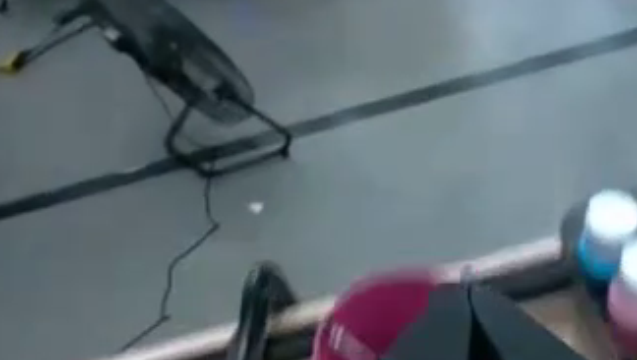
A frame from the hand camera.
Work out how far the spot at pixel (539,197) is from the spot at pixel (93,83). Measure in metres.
Estimated: 1.642 metres.
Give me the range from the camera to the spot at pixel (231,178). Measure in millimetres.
Looks like 1863 millimetres.
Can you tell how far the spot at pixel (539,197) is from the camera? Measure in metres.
1.502 metres.
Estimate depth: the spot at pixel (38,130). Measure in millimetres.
Roughly 2282 millimetres.
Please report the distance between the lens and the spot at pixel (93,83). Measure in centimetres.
Depth: 239.2 centimetres.
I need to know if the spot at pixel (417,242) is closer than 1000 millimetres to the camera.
No
